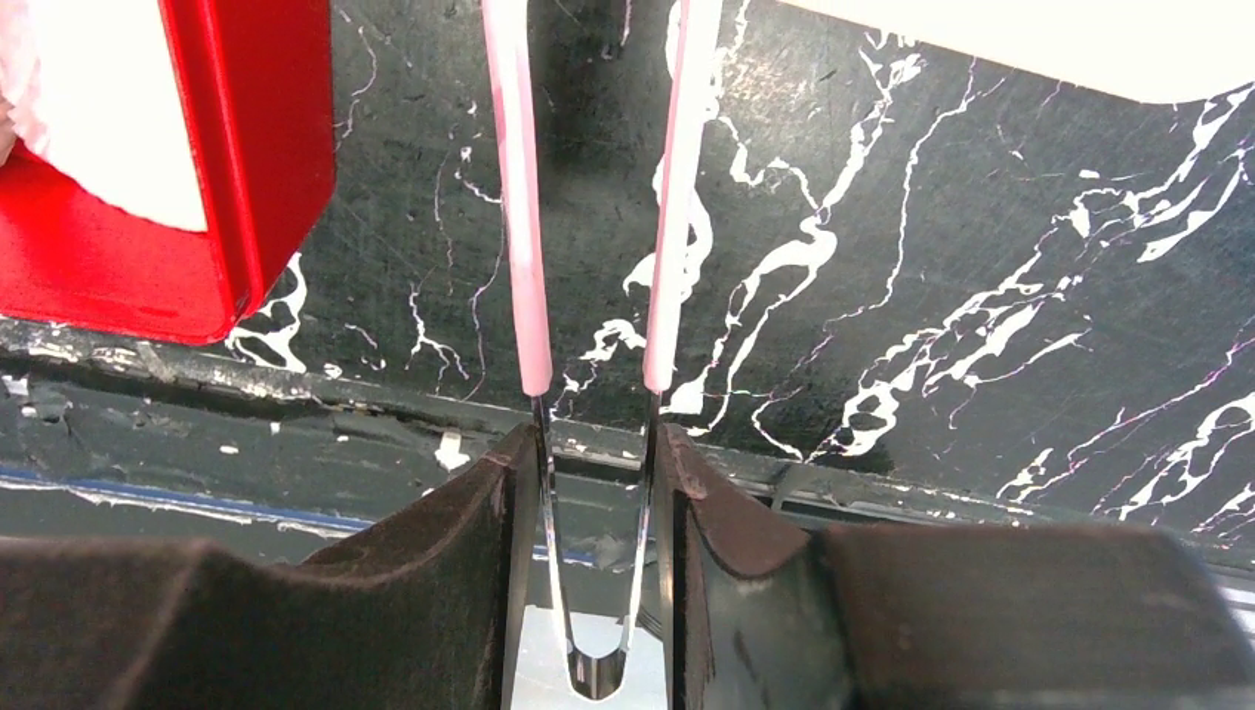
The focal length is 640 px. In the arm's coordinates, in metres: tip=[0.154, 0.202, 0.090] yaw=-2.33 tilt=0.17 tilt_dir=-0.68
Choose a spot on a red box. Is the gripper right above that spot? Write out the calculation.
Red box: at (111, 272)
Going straight down, the gripper lands at: (604, 258)
Offset right in the picture: about -0.121 m
Offset up in the picture: about 0.024 m (measured in the arm's xy plane; from this camera angle, the point appears below the landing spot)
Picture right, in the arm's axes = (cos(yaw), sin(yaw)) = (cos(-2.33), sin(-2.33)) = (-0.688, -0.725)
Picture up, in the arm's axes = (-sin(yaw), cos(yaw)) = (0.725, -0.688)
Move = offset right * picture right + offset up * picture up = -0.121 * (-0.688, -0.725) + 0.024 * (0.725, -0.688) = (0.101, 0.071) m
New position = tip + move = (0.154, 0.202) + (0.101, 0.071) = (0.255, 0.273) m
Length of the move = sqrt(0.101^2 + 0.071^2) = 0.123 m
Lined up (within 0.02 m)? 0.123 >= 0.02, so no
